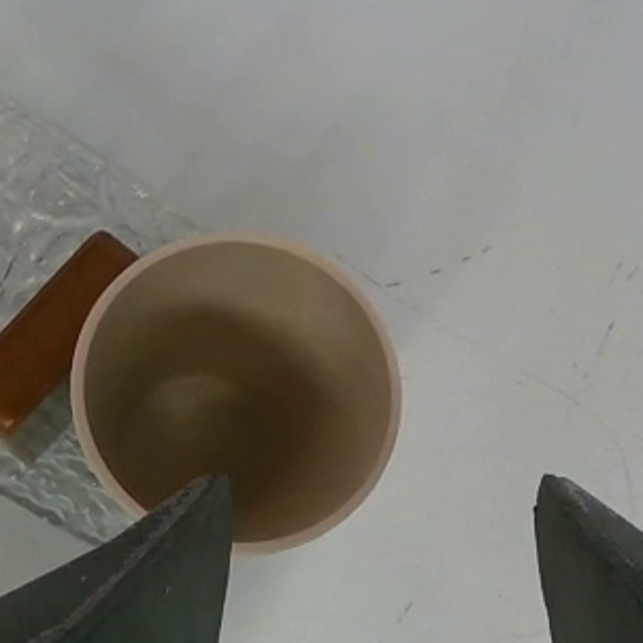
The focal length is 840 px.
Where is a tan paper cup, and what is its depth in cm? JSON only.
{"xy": [235, 356], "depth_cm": 28.2}
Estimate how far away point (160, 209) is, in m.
0.318
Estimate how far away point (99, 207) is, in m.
0.311
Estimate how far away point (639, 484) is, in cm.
35.8
